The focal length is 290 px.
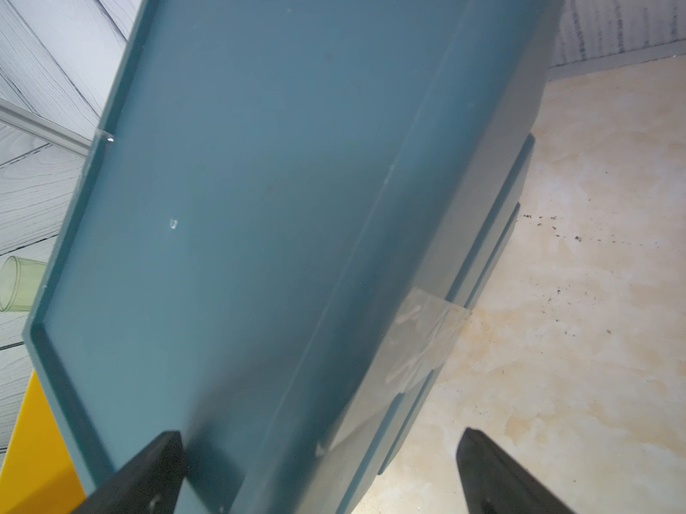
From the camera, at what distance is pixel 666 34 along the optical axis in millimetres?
245

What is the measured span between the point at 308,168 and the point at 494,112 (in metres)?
0.049

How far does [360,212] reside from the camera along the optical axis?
0.077 m

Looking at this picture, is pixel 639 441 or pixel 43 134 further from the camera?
pixel 43 134

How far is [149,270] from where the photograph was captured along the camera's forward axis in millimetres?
117

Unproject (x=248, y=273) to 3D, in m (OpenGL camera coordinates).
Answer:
(-0.032, -0.005, -0.093)

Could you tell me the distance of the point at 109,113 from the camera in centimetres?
14.5

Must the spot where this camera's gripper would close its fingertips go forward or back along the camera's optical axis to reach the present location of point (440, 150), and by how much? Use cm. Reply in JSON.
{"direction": "back", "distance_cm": 2.6}

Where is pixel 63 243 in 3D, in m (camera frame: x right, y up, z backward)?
(-0.152, 0.007, -0.147)

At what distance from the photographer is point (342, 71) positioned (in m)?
0.087

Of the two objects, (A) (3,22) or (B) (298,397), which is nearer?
(B) (298,397)

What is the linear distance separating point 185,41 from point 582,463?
34.7 centimetres

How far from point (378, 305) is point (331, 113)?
0.178ft

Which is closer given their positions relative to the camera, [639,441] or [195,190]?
[195,190]

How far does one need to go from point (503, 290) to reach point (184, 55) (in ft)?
0.886

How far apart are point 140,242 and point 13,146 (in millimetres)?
664

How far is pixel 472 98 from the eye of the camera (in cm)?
6.6

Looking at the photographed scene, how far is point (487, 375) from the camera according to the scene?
249 mm

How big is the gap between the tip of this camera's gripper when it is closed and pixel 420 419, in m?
0.204

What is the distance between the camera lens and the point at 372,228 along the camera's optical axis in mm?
69

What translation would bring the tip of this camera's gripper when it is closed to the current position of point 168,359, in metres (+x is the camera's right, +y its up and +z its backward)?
(-0.060, 0.019, -0.011)

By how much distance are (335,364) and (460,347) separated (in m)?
0.225

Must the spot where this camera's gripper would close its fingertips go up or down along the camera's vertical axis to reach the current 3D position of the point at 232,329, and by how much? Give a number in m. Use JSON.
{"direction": "up", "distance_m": 0.033}

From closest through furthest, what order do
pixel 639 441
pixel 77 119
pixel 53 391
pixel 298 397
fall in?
pixel 298 397
pixel 53 391
pixel 639 441
pixel 77 119

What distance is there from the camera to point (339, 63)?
8.8 cm

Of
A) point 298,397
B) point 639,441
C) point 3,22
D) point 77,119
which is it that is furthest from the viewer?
point 77,119

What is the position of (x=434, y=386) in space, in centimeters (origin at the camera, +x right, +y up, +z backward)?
(8.2, -11.1, -26.4)
